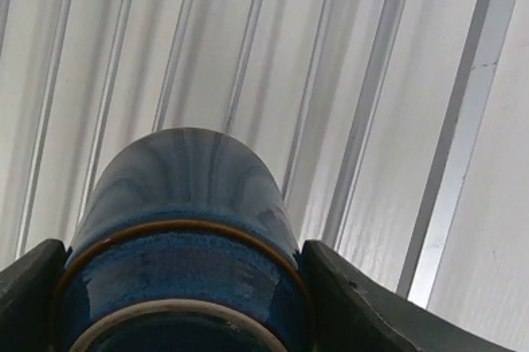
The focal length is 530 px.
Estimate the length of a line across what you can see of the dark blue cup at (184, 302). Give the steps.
Real size ≈ 5.7 cm
Edges: (54, 302), (310, 302)
Apparent size = 310 - 54 = 256 px
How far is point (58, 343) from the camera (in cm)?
11.1
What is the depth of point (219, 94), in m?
0.242
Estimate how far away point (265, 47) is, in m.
0.239
